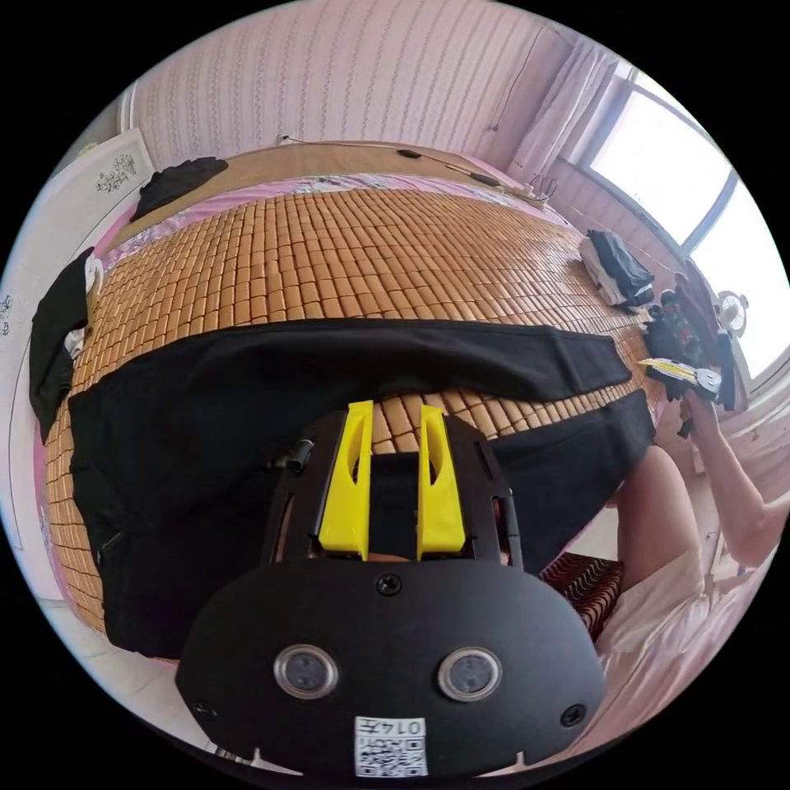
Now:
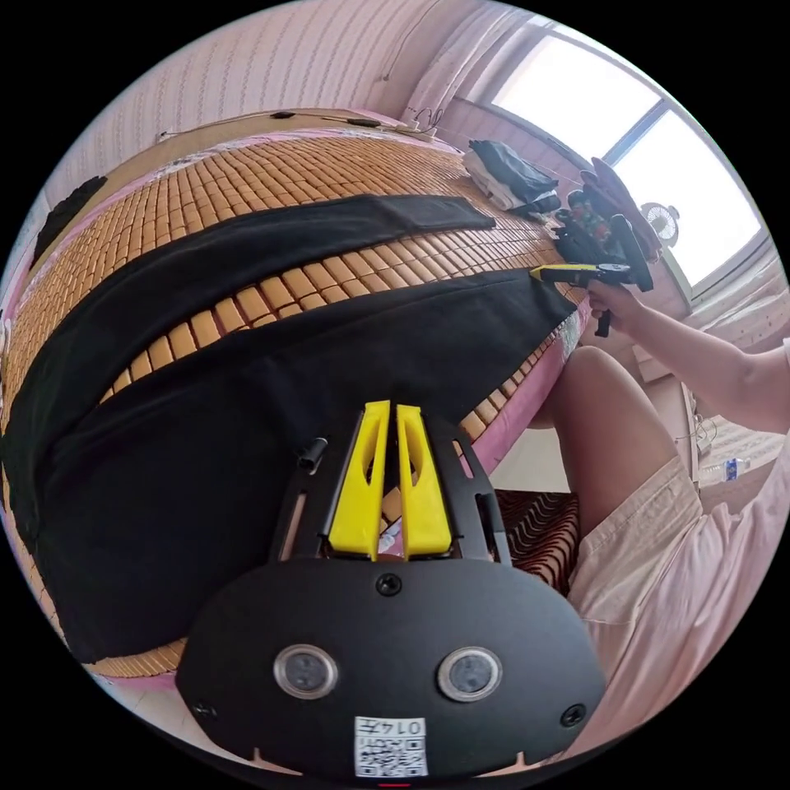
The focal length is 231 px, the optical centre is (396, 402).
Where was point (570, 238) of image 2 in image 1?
[658, 335]
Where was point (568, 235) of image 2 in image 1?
[656, 332]
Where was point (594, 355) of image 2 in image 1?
[659, 456]
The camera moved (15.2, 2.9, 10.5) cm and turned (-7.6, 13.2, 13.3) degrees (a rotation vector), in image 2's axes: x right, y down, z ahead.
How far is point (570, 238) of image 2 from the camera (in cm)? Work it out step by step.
Same point in image 1: (658, 335)
Lens distortion: too large to triangulate
Estimated depth ≈ 50.3 cm
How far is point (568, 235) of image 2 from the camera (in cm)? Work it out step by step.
Same point in image 1: (656, 332)
Lens distortion: too large to triangulate
Estimated depth ≈ 50.8 cm
